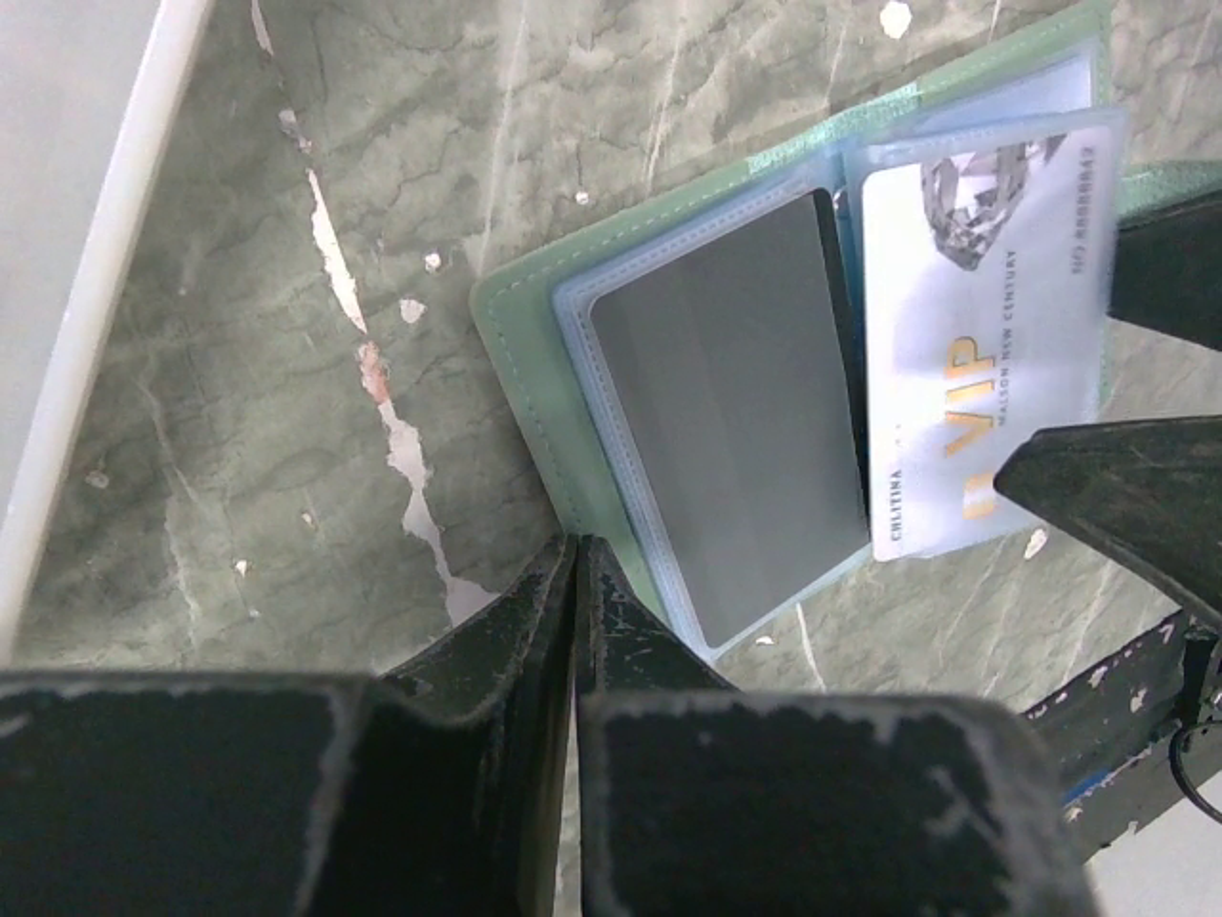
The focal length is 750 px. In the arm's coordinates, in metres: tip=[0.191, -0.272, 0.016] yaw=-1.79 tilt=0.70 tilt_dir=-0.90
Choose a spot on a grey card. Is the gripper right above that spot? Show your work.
Grey card: at (718, 342)
Going straight down, the gripper lands at: (596, 541)
Gap right in the image ≈ 0.020 m
Gap up in the image ≈ 0.041 m
Image right, in the arm's axes = (cos(yaw), sin(yaw)) = (cos(-1.79), sin(-1.79)) = (-0.217, -0.976)
Image up, in the arm's axes = (-sin(yaw), cos(yaw)) = (0.976, -0.217)
Move = gap right * image right + gap up * image up = 0.020 * (-0.217, -0.976) + 0.041 * (0.976, -0.217) = (0.036, -0.028) m
Goal = tip + move = (0.191, -0.272) + (0.036, -0.028) = (0.227, -0.300) m
Length of the move = sqrt(0.036^2 + (-0.028)^2) = 0.046 m
Lined up (within 0.02 m)? 0.046 >= 0.02, so no
